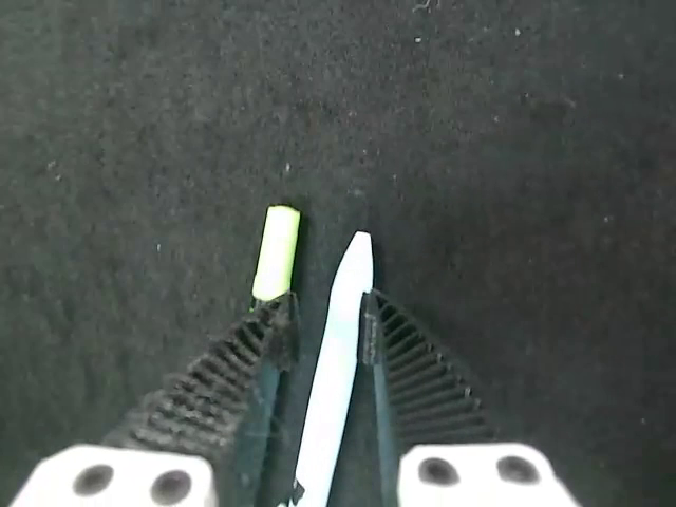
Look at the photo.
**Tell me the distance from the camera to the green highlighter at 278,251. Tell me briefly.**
Around 13.3 centimeters.

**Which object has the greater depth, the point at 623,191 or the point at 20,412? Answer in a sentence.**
The point at 20,412 is more distant.

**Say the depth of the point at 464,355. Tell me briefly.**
Roughly 13.8 centimeters.

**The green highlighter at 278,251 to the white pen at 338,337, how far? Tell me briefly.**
2.9 centimeters or so.

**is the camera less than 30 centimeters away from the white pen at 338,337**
Yes

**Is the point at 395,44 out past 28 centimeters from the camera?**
No

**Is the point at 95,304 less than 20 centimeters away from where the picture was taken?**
Yes

